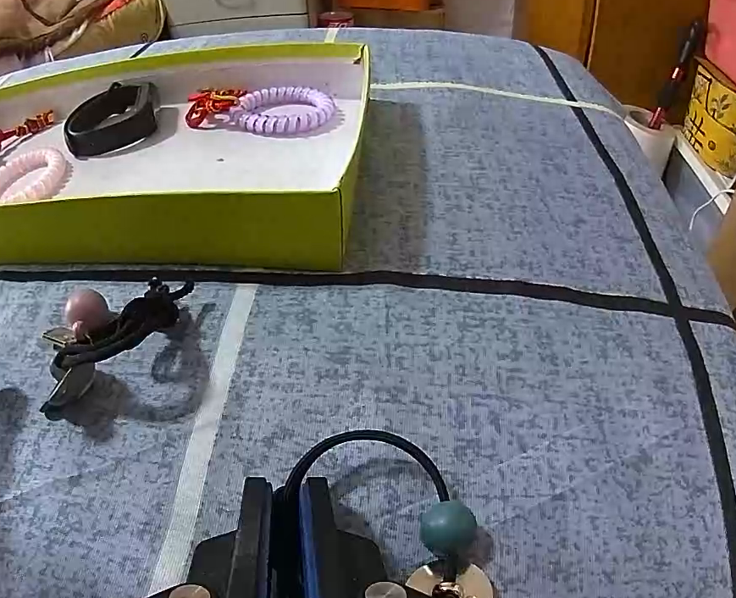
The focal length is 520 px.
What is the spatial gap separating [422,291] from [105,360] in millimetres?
105

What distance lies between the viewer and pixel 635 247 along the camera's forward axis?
0.631ft

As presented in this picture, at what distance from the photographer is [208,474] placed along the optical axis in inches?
4.94

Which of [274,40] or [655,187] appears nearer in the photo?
[655,187]

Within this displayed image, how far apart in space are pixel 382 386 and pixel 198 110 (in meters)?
0.188

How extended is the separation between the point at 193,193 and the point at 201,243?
0.068ft

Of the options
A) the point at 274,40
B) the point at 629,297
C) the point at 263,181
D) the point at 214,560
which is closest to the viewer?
the point at 214,560

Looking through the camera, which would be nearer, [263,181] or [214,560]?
[214,560]

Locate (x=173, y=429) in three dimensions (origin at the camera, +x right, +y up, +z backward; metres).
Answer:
(-0.054, -0.036, -0.134)

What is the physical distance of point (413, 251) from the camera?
185mm

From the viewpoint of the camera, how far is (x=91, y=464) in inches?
4.90

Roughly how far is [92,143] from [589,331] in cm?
24.2

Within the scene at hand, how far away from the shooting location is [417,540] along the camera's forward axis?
4.50 inches

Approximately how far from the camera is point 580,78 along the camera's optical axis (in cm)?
31.7

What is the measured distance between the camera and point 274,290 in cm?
17.2

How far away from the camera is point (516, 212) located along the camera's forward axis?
0.204m

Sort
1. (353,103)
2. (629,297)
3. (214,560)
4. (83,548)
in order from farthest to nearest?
(353,103), (629,297), (83,548), (214,560)

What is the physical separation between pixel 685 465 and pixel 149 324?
168mm

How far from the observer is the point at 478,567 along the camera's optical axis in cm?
10.9

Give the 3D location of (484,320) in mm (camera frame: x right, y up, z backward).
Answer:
(37, -6, -163)

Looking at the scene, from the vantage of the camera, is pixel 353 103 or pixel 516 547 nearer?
pixel 516 547

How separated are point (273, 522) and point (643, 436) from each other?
0.350 feet

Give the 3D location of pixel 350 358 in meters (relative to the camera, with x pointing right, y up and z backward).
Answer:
(-0.005, -0.017, -0.152)
